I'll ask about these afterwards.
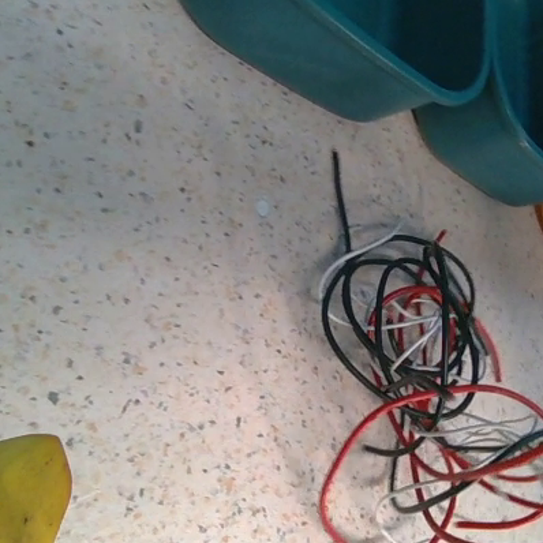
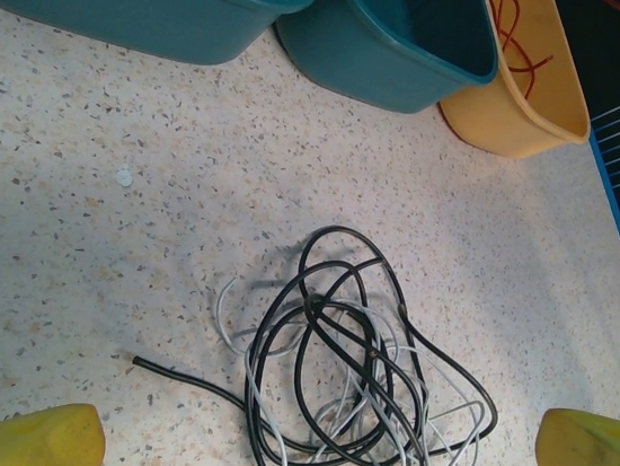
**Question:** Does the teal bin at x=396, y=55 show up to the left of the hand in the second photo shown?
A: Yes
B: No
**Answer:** B

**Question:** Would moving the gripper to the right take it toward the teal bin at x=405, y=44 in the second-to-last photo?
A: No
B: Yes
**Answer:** B

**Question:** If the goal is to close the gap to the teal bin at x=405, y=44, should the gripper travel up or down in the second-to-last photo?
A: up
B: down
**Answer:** A

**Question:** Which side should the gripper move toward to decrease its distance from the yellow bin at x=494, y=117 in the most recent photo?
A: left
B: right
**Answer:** B

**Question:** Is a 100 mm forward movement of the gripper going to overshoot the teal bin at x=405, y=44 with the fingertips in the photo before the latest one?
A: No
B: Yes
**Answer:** A

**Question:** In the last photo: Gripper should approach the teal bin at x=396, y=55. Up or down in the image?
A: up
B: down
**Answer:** A

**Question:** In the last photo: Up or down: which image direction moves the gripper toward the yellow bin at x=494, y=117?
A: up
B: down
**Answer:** A

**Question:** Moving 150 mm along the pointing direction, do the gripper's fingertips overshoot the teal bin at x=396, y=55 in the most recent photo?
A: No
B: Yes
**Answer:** A

